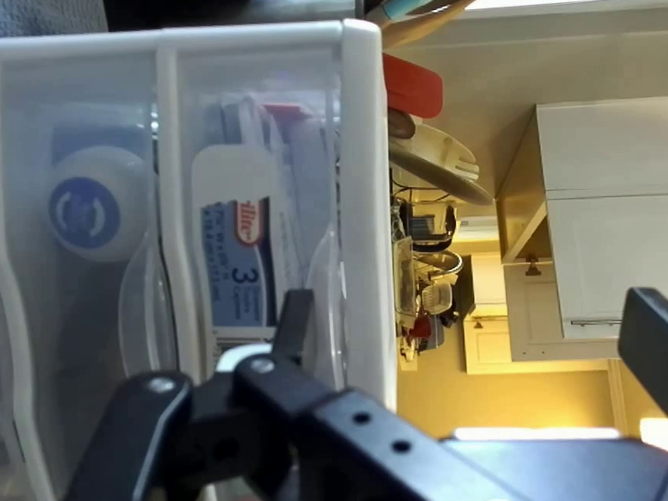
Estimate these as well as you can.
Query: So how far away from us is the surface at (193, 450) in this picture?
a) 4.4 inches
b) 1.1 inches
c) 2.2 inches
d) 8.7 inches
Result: a
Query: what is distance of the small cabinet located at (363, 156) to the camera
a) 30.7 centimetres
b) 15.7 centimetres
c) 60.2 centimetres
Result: b
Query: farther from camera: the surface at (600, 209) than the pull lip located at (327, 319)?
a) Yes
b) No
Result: a
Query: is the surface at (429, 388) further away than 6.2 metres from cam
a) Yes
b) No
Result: b
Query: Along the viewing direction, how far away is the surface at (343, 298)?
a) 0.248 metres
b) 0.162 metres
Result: b
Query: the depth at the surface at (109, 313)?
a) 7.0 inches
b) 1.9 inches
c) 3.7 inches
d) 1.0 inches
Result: a
